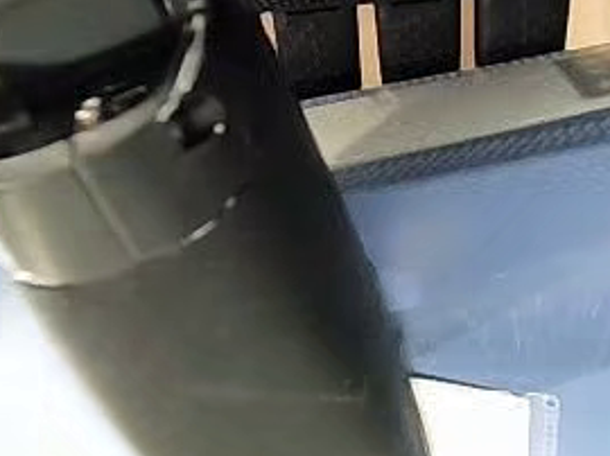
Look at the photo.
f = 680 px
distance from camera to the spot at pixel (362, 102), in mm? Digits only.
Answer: 107
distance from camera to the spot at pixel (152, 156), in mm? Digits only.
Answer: 64
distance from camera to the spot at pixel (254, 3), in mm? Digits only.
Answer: 80
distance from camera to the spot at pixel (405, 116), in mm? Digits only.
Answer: 104
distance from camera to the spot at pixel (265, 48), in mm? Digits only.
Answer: 71
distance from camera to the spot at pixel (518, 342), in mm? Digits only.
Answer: 109
